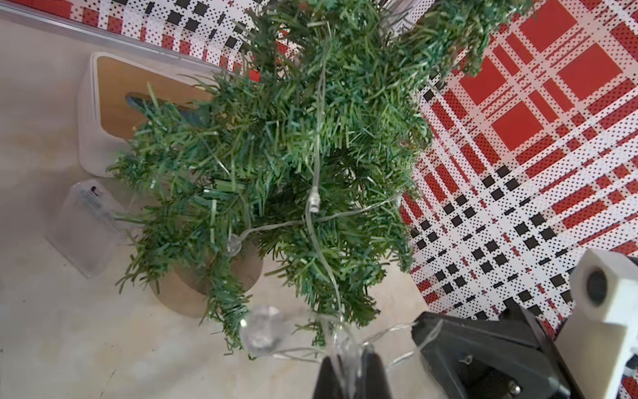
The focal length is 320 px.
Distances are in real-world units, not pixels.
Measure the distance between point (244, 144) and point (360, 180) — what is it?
8.6cm

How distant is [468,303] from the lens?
2.270 ft

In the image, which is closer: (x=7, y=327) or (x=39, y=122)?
(x=7, y=327)

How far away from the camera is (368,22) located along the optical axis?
0.728ft

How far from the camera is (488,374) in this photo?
0.202 m

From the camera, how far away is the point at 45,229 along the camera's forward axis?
314 millimetres

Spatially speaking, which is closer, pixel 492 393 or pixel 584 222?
pixel 492 393

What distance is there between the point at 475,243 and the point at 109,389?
25.45 inches

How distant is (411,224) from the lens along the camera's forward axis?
2.499ft

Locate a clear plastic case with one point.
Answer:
(87,225)

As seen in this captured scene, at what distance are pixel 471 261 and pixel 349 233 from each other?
1.834 ft

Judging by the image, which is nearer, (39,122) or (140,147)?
(140,147)

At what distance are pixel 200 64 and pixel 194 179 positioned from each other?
452 mm

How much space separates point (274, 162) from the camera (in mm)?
192

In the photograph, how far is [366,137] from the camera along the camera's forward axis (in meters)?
0.227

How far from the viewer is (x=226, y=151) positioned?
0.213m

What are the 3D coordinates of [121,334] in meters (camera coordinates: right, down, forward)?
(-0.175, 0.113, 0.307)

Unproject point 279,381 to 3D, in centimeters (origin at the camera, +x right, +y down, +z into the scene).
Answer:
(-4.3, 19.4, 37.6)
